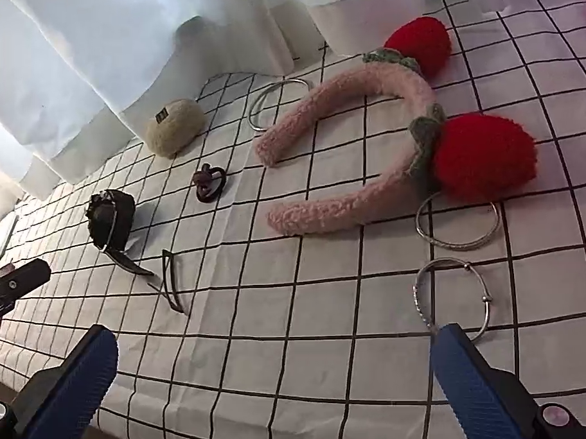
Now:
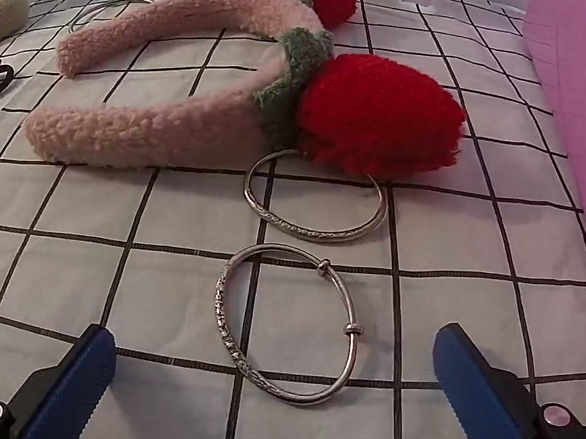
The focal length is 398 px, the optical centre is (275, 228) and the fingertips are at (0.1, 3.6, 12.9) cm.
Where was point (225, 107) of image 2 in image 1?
[391, 183]
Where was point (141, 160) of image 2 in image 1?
[350, 224]
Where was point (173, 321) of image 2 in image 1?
[393, 315]
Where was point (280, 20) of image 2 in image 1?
[402, 89]
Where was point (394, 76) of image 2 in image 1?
[484, 129]
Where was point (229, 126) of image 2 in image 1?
[397, 193]
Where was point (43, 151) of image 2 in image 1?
[284, 232]
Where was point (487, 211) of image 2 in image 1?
[566, 200]
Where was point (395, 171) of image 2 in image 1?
[499, 195]
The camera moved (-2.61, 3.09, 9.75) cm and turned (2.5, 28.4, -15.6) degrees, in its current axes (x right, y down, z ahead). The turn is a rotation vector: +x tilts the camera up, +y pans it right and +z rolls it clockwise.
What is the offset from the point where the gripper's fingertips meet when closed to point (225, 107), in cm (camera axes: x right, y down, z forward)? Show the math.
Same point in image 1: (391, 183)
Lens distortion: small
Without the rotation = (391, 183) rotated by (-2.5, -28.4, 15.6) degrees = (197, 207)
Disparity in y = 207 - 107 = 100 px
Pixels from centre = 207 - 228 = -21 px
Depth = (focal length * move down - pixels from centre * move ahead) / disparity = (398 * 3.09 - (-21) * 9.75) / 100 = (1229.82 - (-204.75)) / 100 = 1434.57 / 100 = 14.3 cm
Right of the camera: about -1.9 cm
Down from the camera: about -4.6 cm
From the fingertips = (right, down, depth) - fingertips = (-1.9, -4.6, 14.3) - (0.1, 3.6, 12.9) = (-2.0, -8.2, 1.4) cm
Between the fingers? no
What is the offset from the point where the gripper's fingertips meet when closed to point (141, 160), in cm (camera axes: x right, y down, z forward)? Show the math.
Same point in image 1: (350, 224)
Lens distortion: small
Without the rotation = (350, 224) rotated by (-2.5, -28.4, 15.6) degrees = (146, 235)
Disparity in y = 235 - 160 = 75 px
Pixels from centre = 235 - 228 = 7 px
Depth = (focal length * move down - pixels from centre * move ahead) / disparity = (398 * 3.09 - 7 * 9.75) / 75 = (1229.82 - 68.25) / 75 = 1161.57 / 75 = 15.5 cm
Right of the camera: about -5.5 cm
Down from the camera: about -2.8 cm
From the fingertips = (right, down, depth) - fingertips = (-5.5, -2.8, 15.5) - (0.1, 3.6, 12.9) = (-5.6, -6.4, 2.6) cm
Between the fingers? no
